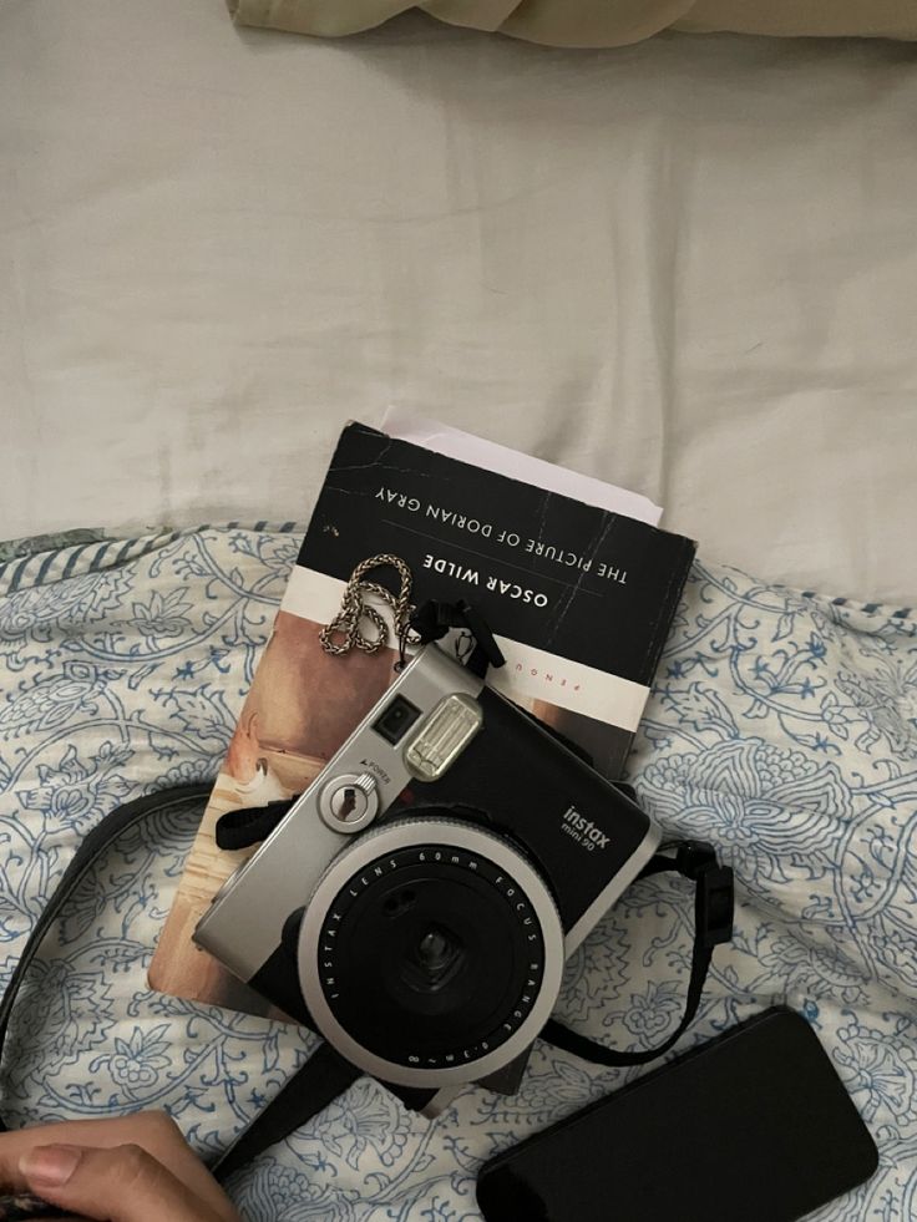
How far from the camera would you say the camera lens seen at 431,953 is in cm? Roughly is fine.
52 centimetres
the depth at the black book cover in cm? Roughly is fine.
56 centimetres
At what distance from the camera does the silver camera body seen at 430,885 appear in cm? Roughly is fine.
50 centimetres
Measured from the camera, is the spot at 395,941 farther than the spot at 760,520? Yes or no?
no
What is the depth value of the silver lens ring in cm? Roughly is fine.
50 centimetres
